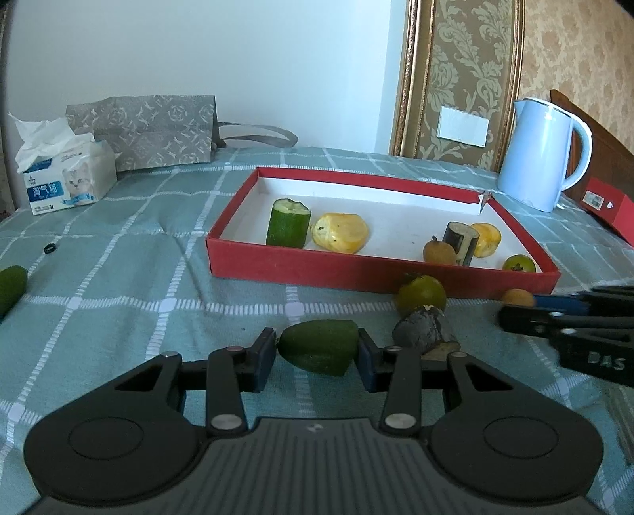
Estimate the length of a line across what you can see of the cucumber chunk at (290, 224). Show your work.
Actual span ≈ 3.4 cm
Edge pixels: (269, 220), (308, 228)
Span in pixels = √((308 − 269)² + (228 − 220)²) = 40 px
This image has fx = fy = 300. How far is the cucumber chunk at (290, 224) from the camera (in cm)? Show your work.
Depth = focal length × actual span ÷ span in pixels = 300 × 3.4 ÷ 40 = 25.5 cm
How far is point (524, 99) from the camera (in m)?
0.440
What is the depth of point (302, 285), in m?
0.225
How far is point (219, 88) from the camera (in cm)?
63.7
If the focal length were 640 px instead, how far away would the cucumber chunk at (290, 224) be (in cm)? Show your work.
Depth = focal length × actual span ÷ span in pixels = 640 × 3.4 ÷ 40 = 54.4 cm
